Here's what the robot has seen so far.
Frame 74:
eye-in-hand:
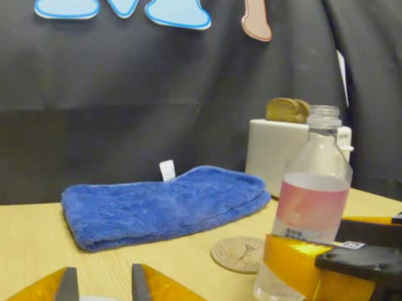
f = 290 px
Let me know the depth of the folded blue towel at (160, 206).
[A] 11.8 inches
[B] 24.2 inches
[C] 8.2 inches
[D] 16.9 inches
D
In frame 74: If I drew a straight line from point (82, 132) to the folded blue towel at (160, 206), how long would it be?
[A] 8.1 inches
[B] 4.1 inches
A
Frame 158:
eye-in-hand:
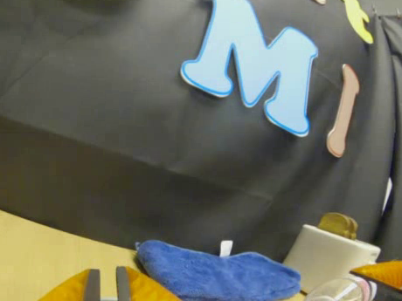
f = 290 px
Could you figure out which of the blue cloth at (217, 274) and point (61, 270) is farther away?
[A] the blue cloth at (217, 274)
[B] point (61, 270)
A
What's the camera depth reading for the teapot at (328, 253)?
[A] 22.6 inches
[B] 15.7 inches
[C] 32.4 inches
A
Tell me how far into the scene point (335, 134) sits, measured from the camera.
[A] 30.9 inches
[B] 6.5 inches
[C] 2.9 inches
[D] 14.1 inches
A
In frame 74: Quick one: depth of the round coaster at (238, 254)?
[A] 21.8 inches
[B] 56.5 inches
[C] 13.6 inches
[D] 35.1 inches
C
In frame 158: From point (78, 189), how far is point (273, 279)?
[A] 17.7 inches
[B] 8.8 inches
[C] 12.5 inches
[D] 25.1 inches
A
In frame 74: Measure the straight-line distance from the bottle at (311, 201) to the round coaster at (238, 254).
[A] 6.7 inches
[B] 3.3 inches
A
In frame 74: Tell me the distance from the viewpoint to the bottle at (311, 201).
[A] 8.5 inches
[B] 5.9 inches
A
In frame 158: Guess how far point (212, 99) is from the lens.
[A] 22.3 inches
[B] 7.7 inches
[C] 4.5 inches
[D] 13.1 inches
A
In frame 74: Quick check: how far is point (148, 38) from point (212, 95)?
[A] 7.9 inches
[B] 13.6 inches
A
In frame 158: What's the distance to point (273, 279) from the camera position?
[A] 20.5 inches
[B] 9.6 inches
A
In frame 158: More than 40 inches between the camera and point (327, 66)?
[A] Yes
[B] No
B
